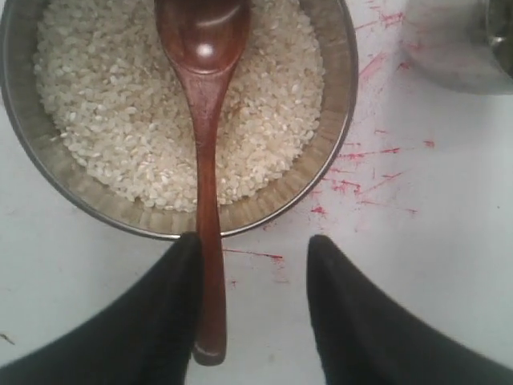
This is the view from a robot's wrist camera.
how much do i slide the jaws over and up or down so they're lined up on the reddish-brown wooden spoon near (207, 160)
In cm, please. -> left 2.0 and up 1.7
In the end effector's frame, where vertically is the small steel cup near (457, 49) compared with the gripper's line of pointing, in cm? -> up 6.2
Measure how far the steel bowl near (318, 152) is from the gripper's fingertips. In cm, please. Leave out the unit. -> 8.1
Left or right of the claw is the small steel cup near (457, 49)? -> right
Along the approach direction, how far must the gripper still advance to reach the reddish-brown wooden spoon near (207, 160), in cm? Leave out the unit. -> 6.4
Determine the axial distance between the fingertips and the small steel cup near (457, 49). In cm, please. Leave out the unit. -> 9.0
